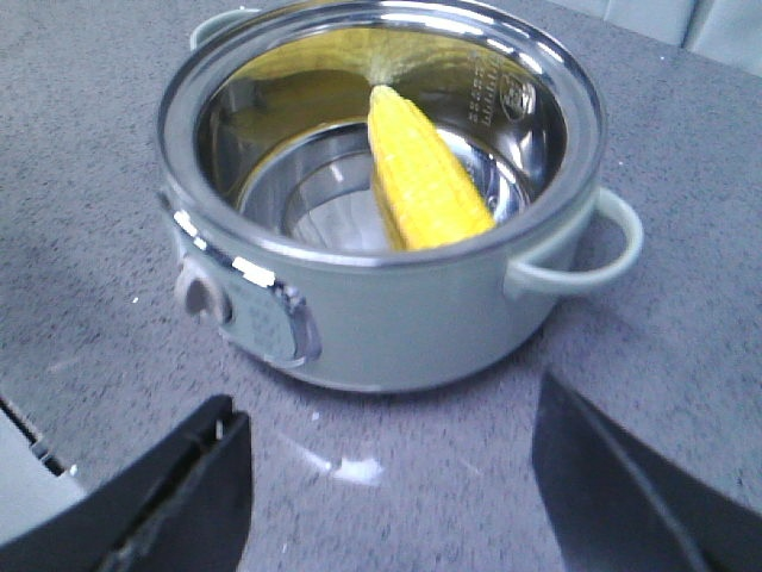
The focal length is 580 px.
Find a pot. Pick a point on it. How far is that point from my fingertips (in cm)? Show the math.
Where the fingertips would meet: at (392, 433), depth ≈ 11.7 cm
Pot: at (287, 259), depth ≈ 25.0 cm
Ahead = object depth − fingertip depth = 25.0 − 11.7 = 13.3 cm
Right of the fingertips ≈ -4.1 cm
Down from the fingertips ≈ -3.7 cm
Total distance = √(ahead² + right² + down²) = √(13.3² + (-4.1)² + (-3.7)²) = 14.4 cm
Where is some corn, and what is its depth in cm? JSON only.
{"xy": [432, 207], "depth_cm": 32.4}
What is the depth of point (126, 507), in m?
0.076
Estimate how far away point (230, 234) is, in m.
0.261
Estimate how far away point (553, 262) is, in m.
0.276
